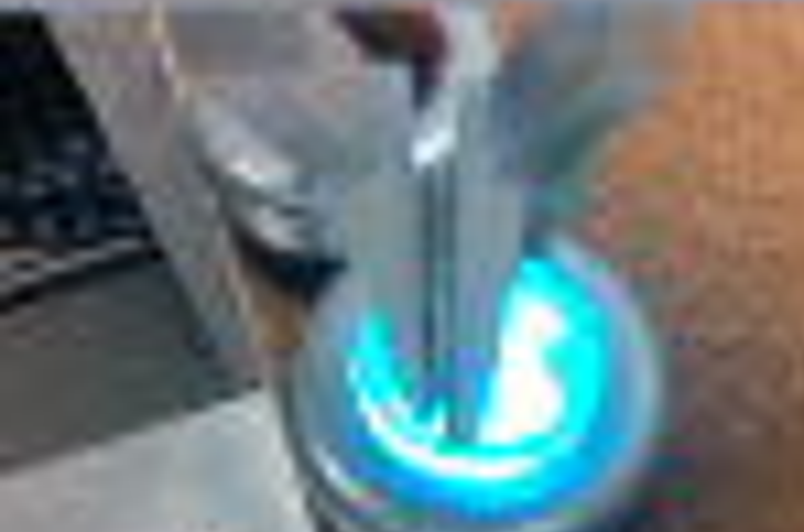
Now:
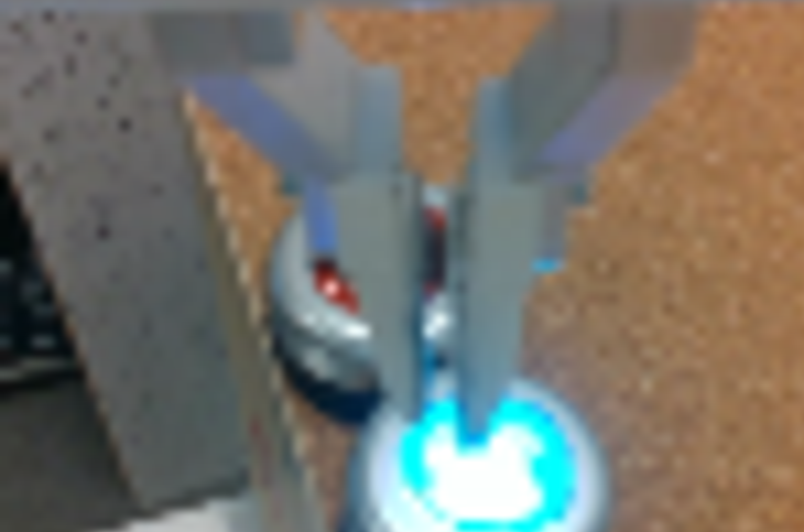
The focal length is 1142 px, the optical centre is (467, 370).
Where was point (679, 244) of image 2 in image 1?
[770, 28]
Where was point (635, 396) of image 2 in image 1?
[710, 242]
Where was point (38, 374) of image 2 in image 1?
[124, 254]
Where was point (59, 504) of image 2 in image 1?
[157, 384]
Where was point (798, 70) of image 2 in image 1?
out of view
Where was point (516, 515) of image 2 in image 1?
[522, 427]
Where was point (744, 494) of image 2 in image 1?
out of view
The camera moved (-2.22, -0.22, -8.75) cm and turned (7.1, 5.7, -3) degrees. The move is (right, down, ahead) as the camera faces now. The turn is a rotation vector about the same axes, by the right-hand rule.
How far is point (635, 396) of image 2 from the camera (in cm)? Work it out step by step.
Same point in image 1: (710, 242)
Lens distortion: small
With the camera's turn undone = (710, 242) rotated by (-7.1, -5.7, 3) degrees = (595, 395)
Parallax in x = 595 - 635 = -40 px
Pixels from centre = 595 - 467 = 128 px
Depth = (focal length * move right - pixels from centre * move ahead) / parallax = (1142 * (-2.22) - 128 * (-8.75)) / (-40) = (-2535.24 - (-1120)) / (-40) = -1415.24 / (-40) = 35.4 cm
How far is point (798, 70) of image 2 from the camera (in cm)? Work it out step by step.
Same point in image 1: out of view, so can't triangulate
Depth: about 43.3 cm
